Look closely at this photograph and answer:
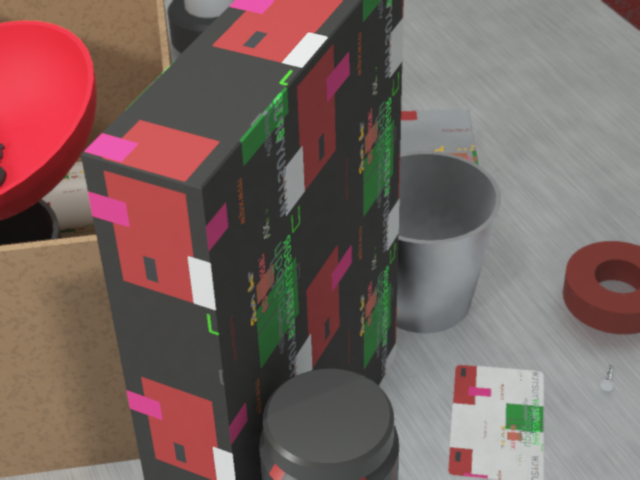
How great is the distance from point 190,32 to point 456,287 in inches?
14.90

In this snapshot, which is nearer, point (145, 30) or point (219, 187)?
point (219, 187)

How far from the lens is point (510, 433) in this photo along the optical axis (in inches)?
28.12

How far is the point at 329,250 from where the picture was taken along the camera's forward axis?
59.3 cm

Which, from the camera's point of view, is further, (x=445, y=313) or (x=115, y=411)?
(x=445, y=313)

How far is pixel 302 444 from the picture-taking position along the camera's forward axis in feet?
1.737

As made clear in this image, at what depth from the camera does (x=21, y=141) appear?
73.0cm

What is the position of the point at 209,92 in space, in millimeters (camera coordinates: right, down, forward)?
(-45, -60, 491)

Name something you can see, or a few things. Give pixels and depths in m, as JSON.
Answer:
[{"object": "cup", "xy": [441, 213], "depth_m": 0.796}]

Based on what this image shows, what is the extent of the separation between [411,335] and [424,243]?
0.294 ft

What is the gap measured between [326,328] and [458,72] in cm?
43.7

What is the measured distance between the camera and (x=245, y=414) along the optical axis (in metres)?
0.548

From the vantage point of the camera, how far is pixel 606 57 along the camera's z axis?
101.4 cm

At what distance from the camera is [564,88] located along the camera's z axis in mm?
981

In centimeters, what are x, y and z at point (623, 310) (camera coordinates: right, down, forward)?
(19.1, 4.4, 76.3)

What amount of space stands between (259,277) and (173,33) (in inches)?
21.53

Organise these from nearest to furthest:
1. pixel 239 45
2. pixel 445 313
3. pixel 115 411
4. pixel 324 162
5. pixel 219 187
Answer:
1. pixel 219 187
2. pixel 239 45
3. pixel 324 162
4. pixel 115 411
5. pixel 445 313

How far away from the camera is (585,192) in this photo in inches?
34.69
